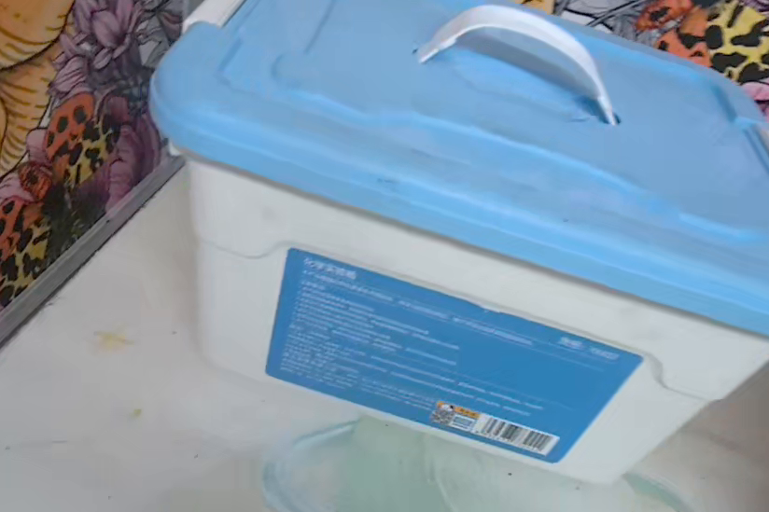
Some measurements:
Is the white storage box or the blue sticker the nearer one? Closer: the white storage box
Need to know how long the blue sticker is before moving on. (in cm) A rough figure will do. 18 centimetres, roughly.
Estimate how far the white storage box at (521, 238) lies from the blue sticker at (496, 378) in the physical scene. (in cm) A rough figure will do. Close to 10 centimetres.
